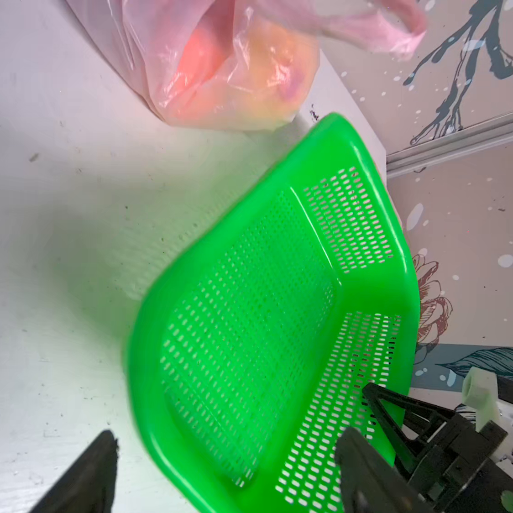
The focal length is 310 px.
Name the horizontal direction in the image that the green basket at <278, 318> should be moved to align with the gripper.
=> left
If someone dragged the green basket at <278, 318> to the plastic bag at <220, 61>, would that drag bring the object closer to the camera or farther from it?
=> closer
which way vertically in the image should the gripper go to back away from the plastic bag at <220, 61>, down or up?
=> down
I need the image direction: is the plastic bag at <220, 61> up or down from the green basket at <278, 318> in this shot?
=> up
